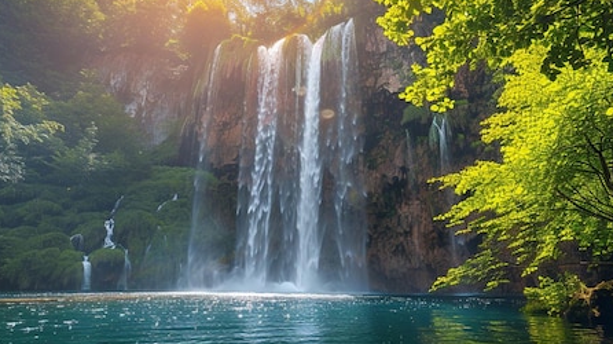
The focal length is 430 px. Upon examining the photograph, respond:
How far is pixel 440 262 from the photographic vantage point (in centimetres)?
3008

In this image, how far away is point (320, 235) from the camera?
109ft

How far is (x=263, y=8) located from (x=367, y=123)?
30141 millimetres

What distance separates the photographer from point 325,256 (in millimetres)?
32933

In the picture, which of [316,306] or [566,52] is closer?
[566,52]

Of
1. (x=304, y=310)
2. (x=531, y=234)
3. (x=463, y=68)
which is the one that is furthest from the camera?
(x=463, y=68)

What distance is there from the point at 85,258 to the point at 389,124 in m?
24.6

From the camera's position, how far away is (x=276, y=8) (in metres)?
53.4

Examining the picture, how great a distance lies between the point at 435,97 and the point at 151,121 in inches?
1759

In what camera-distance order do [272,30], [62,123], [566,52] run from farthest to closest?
[272,30]
[62,123]
[566,52]

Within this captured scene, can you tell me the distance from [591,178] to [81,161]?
121 feet

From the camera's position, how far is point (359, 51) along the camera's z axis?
35.5 m

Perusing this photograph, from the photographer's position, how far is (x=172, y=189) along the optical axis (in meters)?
37.1

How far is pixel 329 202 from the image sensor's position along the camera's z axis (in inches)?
1348

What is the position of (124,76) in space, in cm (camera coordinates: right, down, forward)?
(-2051, -1076, 4742)

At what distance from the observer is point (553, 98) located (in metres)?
9.26

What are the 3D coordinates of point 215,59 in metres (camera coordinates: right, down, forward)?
(-9.32, -11.41, 43.14)

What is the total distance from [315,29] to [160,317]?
115 feet

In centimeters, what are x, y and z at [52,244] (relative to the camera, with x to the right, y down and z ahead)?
(-1820, 516, 3045)

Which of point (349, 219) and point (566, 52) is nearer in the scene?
point (566, 52)

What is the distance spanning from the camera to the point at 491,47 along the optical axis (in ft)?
13.9

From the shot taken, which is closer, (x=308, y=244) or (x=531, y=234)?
(x=531, y=234)

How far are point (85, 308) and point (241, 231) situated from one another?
21.1 metres
